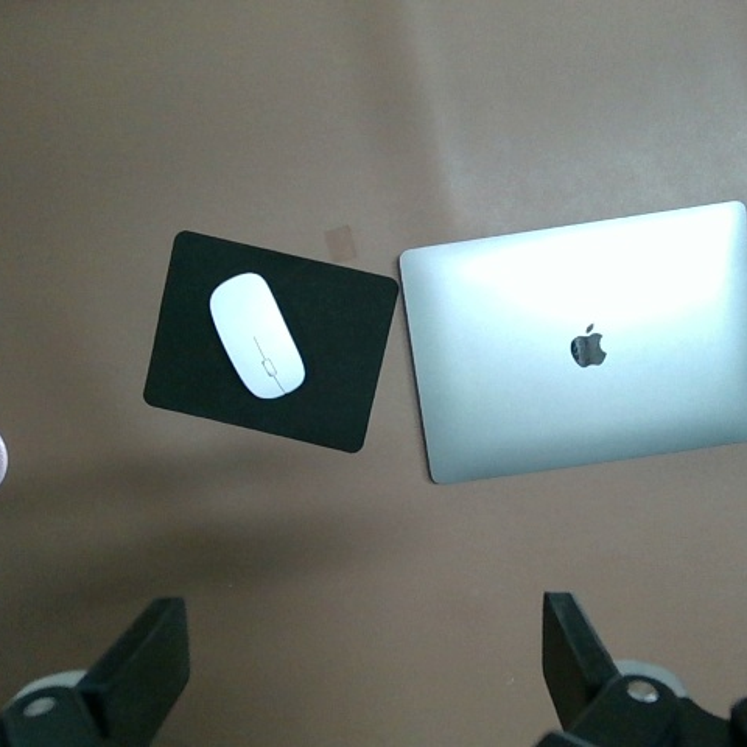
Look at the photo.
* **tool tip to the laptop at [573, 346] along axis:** 37.2 cm
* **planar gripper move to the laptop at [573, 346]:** right: 15.6 cm; up: 6.0 cm
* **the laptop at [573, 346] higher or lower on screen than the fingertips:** higher
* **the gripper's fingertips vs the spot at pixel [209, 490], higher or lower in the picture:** lower
